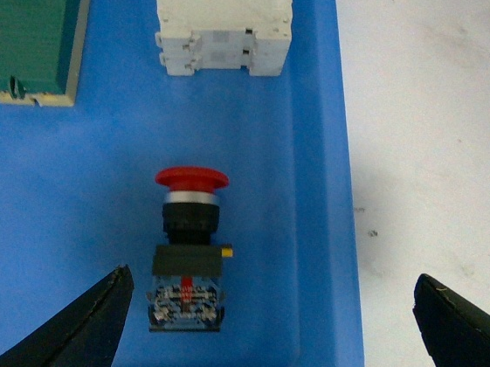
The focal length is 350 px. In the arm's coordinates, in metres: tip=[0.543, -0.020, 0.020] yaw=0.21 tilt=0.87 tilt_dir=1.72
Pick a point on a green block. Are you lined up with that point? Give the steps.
Green block: pixel (28, 45)
Spot straight below the gripper: (236, 293)
Gap right in the picture ≈ -0.114 m
Gap up in the picture ≈ 0.118 m
Picture right, in the arm's axes = (cos(yaw), sin(yaw)) = (cos(0.21), sin(0.21)) = (0.978, 0.208)
Picture up, in the arm's axes = (-sin(yaw), cos(yaw)) = (-0.208, 0.978)
Move = gap right × picture right + gap up × picture up = -0.114 × (0.978, 0.208) + 0.118 × (-0.208, 0.978) = (-0.136, 0.092) m
Goal = tip + move = (0.543, -0.020) + (-0.136, 0.092) = (0.407, 0.072) m
Distance to move = √((-0.136)² + 0.092²) = 0.164 m
Lined up (within 0.02 m)? 0.164 ≥ 0.02, so no
